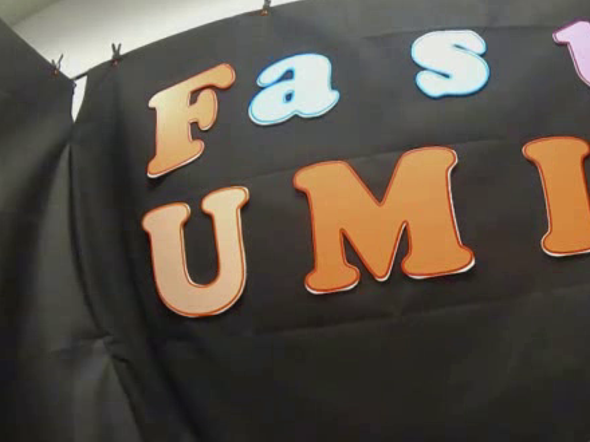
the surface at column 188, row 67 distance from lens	141.5 cm
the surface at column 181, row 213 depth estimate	117.0 cm
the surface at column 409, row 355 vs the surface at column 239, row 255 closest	The surface at column 409, row 355
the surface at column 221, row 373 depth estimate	103.8 cm
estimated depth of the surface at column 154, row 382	114.0 cm
